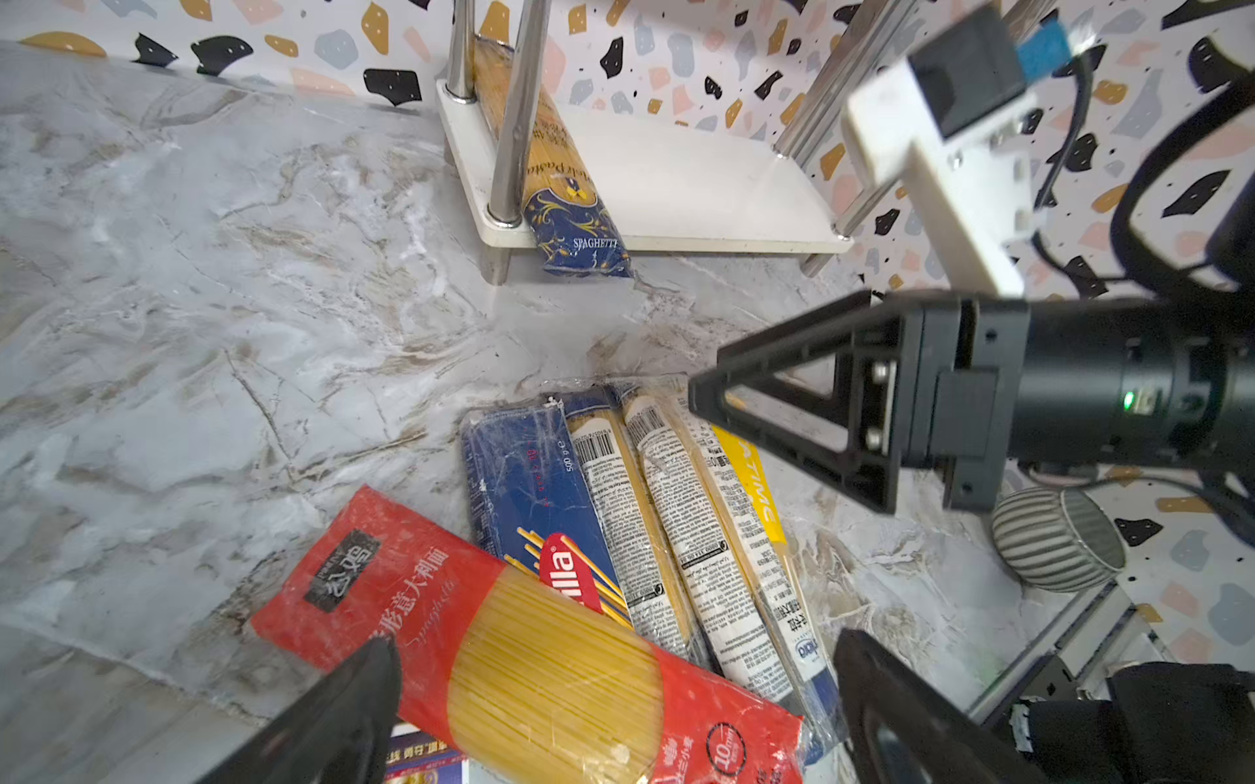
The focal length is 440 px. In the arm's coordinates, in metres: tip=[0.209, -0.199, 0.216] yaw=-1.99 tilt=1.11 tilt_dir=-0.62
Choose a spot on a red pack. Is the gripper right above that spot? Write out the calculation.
Red pack: at (389, 575)
Where the gripper would land: (495, 710)
Gap right in the picture ≈ -0.061 m
Gap up in the picture ≈ 0.057 m
Picture right, in the arm's axes = (cos(yaw), sin(yaw)) = (cos(-1.99), sin(-1.99)) = (-0.407, -0.913)
Picture up, in the arm's axes = (-sin(yaw), cos(yaw)) = (0.913, -0.407)
Move = gap right × picture right + gap up × picture up = -0.061 × (-0.407, -0.913) + 0.057 × (0.913, -0.407) = (0.077, 0.032) m
Goal = tip + move = (0.209, -0.199) + (0.077, 0.032) = (0.286, -0.167) m
Length of the move = √(0.077² + 0.032²) = 0.083 m
Lined up (within 0.02 m)? 0.083 ≥ 0.02, so no
